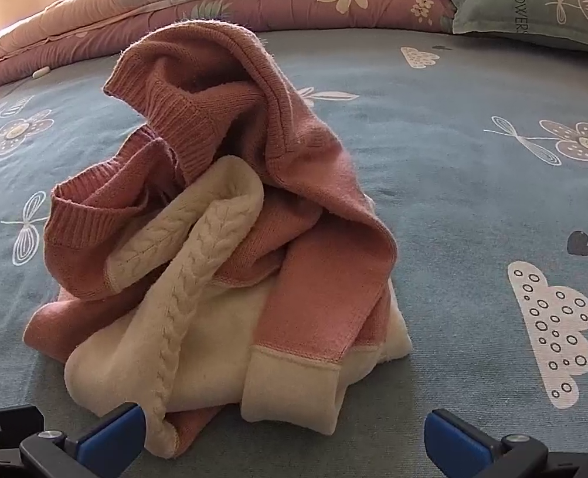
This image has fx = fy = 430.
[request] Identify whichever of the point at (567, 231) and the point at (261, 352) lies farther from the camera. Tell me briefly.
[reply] The point at (567, 231) lies farther out.
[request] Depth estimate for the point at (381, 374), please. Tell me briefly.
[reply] About 262 millimetres.
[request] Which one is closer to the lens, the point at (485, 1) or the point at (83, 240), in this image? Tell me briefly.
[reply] the point at (83, 240)
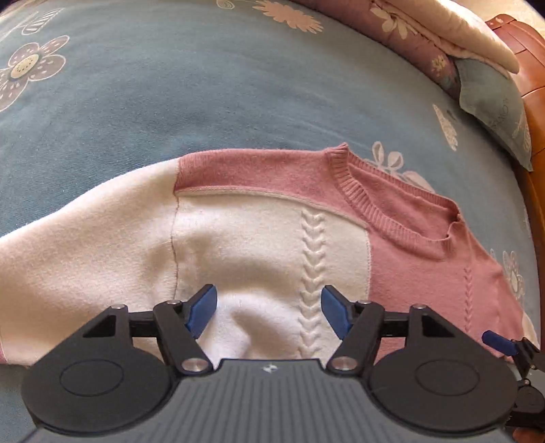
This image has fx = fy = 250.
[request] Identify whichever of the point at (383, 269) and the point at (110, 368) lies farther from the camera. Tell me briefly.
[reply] The point at (383, 269) lies farther out.
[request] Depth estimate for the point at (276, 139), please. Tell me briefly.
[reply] About 232 millimetres.
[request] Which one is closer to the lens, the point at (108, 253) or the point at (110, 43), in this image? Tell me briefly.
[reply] the point at (108, 253)
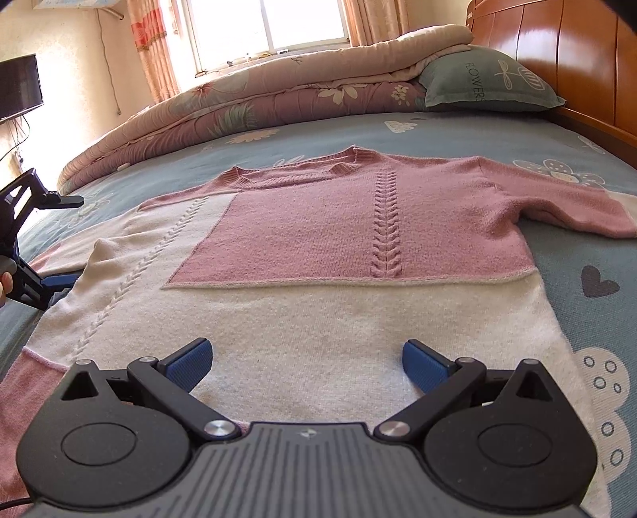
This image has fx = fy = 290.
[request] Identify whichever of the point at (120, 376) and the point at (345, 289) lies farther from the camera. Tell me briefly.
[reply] The point at (345, 289) lies farther out.
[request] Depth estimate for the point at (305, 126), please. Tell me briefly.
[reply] About 726 millimetres.
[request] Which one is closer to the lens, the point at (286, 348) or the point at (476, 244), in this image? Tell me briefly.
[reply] the point at (286, 348)
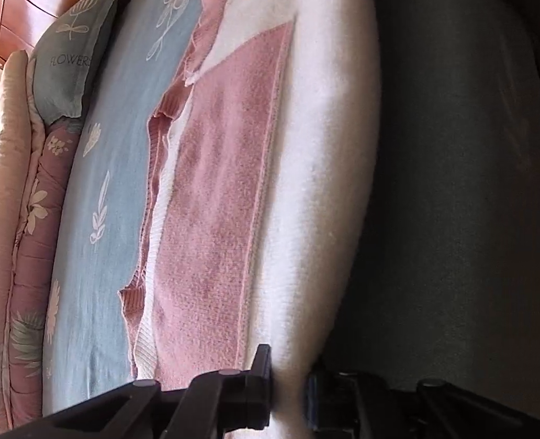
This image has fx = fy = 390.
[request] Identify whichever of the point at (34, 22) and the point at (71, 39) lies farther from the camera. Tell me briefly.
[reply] The point at (34, 22) lies farther out.
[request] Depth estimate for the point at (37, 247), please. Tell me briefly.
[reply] About 870 millimetres.
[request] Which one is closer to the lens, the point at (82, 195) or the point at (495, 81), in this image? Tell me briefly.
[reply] the point at (495, 81)
